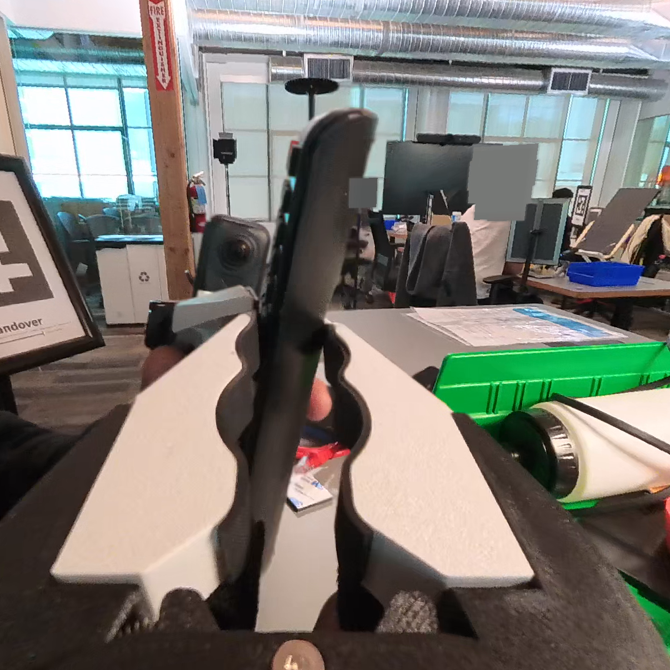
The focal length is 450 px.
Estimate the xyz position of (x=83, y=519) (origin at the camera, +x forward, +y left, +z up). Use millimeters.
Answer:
(66, 40, -30)

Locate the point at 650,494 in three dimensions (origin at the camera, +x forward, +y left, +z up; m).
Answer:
(0.340, -0.227, -0.119)

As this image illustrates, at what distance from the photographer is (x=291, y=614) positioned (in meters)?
0.236

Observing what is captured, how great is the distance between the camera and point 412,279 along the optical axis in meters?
2.468

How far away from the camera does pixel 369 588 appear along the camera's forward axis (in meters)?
0.075

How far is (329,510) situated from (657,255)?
4.595 meters

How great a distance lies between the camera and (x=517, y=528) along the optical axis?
7.3cm

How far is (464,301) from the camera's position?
7.567ft

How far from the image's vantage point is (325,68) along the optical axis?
5.047 metres

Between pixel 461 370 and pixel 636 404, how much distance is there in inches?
4.87

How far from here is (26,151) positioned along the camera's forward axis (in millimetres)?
3669

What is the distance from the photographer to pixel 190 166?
4.899 meters

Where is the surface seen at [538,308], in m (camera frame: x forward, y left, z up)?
(0.979, -0.417, 0.048)

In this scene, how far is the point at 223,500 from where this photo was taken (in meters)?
0.071
